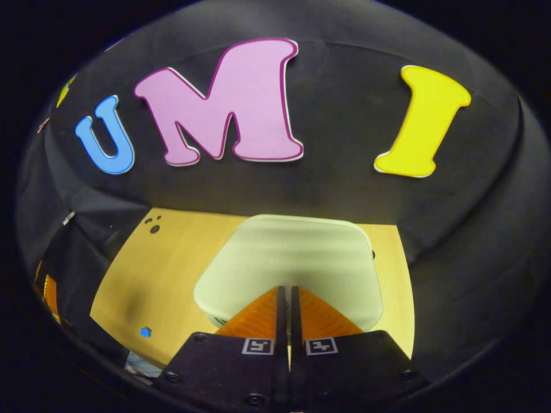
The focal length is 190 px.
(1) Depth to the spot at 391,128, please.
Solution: 0.259 meters.
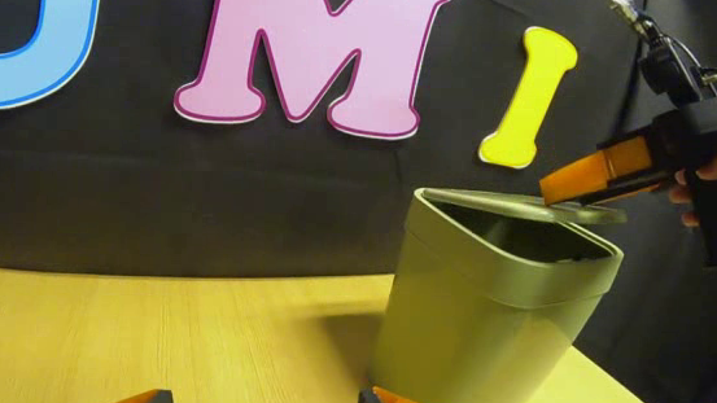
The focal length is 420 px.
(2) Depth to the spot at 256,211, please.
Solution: 0.583 meters.
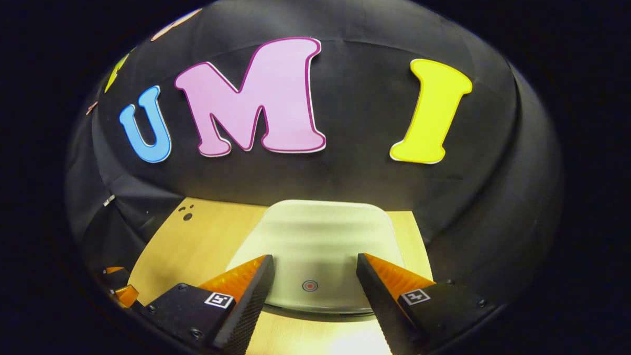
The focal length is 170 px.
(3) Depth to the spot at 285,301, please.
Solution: 0.116 meters.
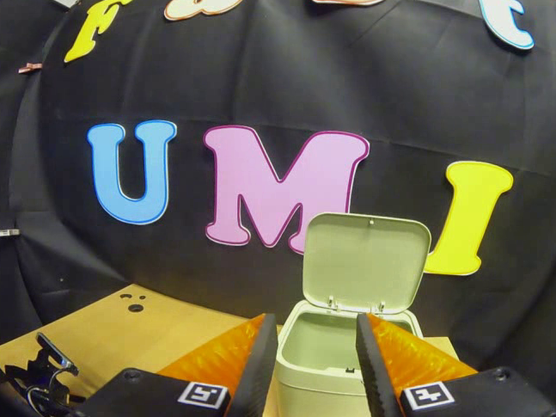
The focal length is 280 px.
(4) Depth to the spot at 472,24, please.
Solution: 0.351 meters.
